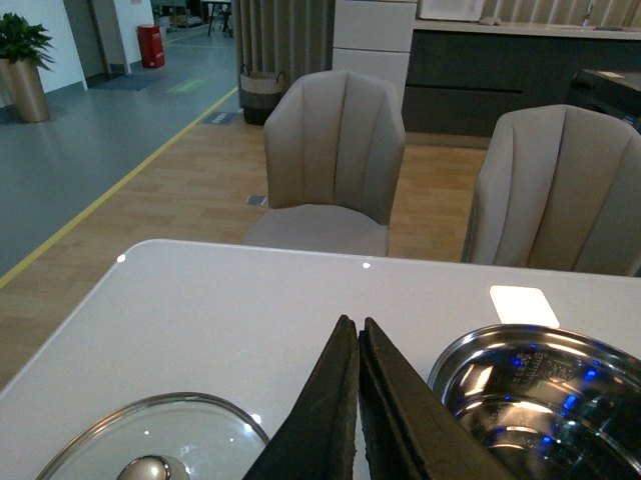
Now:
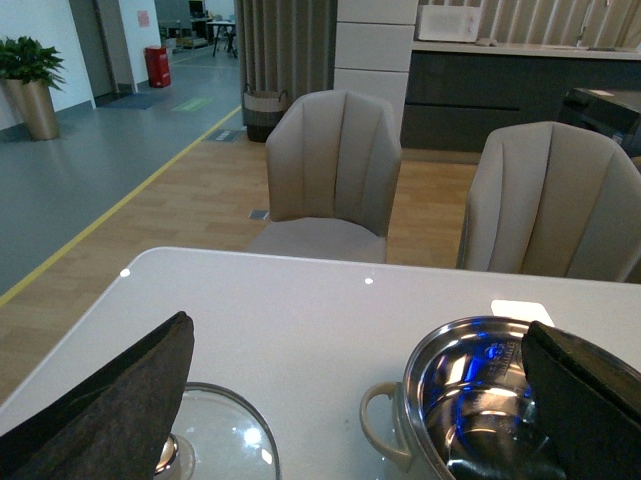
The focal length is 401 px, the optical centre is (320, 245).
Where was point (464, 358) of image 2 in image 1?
[490, 369]
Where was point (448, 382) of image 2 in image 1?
[468, 393]
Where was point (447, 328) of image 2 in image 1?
[472, 336]
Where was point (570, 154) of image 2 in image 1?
[584, 139]
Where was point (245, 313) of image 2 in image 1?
[244, 311]
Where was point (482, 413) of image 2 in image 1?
[508, 428]
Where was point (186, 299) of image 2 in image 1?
[182, 294]
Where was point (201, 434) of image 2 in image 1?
[197, 454]
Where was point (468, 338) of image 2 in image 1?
[495, 347]
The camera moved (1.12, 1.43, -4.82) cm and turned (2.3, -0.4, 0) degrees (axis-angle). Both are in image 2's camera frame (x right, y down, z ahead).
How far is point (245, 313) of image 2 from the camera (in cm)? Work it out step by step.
Same point in image 1: (244, 311)
Lens distortion: small
With the camera's turn undone = (244, 311) rotated by (-2.3, 0.4, 0) degrees = (246, 328)
Disparity in y = 328 - 313 = 15 px
Pixels from centre = 328 - 245 = 83 px
Depth = (focal length × move down - pixels from centre × move ahead) / disparity = (401 × 1.43 - 83 × (-4.82)) / 15 = (573.43 - (-400.06)) / 15 = 973.49 / 15 = 64.9 cm
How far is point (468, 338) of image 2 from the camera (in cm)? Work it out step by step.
Same point in image 1: (495, 347)
Lens distortion: small
With the camera's turn undone = (495, 347) rotated by (-2.3, 0.4, 0) degrees = (500, 365)
Disparity in x = 500 - 468 = 32 px
Pixels from centre = 500 - 320 = 180 px
Depth = (focal length × move right - pixels from centre × move ahead) / disparity = (401 × 1.12 - 180 × (-4.82)) / 32 = (449.12 - (-867.6)) / 32 = 1316.72 / 32 = 41.1 cm
